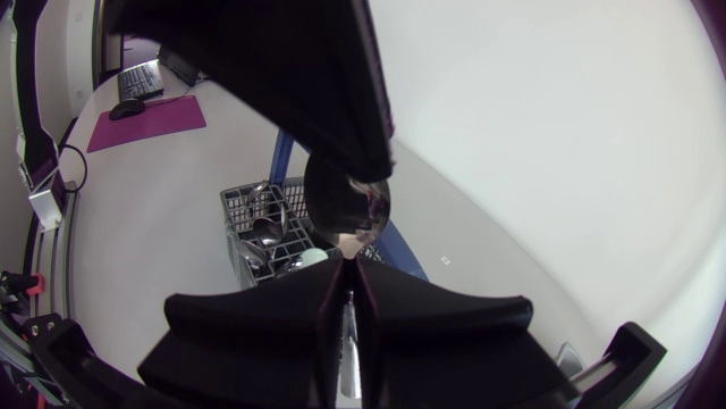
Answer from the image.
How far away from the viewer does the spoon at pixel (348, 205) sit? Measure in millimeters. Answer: About 107 millimeters.
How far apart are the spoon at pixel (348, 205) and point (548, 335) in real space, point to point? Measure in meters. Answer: About 0.562 meters apart.
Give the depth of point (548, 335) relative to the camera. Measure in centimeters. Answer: That's 35.6 centimeters.
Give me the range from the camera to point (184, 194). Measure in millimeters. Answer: Roughly 394 millimeters.
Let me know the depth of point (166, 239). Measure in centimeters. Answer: Looks like 31.6 centimeters.
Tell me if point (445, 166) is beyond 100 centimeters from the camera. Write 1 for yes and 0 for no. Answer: 0
